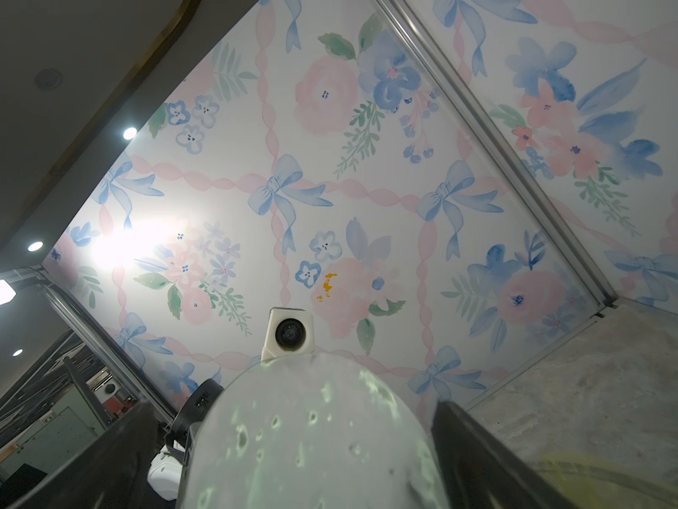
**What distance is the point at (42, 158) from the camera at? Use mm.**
1461 mm.

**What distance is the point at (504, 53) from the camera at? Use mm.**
501 mm.

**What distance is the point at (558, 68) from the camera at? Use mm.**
454 mm.

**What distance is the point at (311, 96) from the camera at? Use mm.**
603 mm.

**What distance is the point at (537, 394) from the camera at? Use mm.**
629 mm.

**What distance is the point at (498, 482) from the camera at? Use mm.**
72 mm.

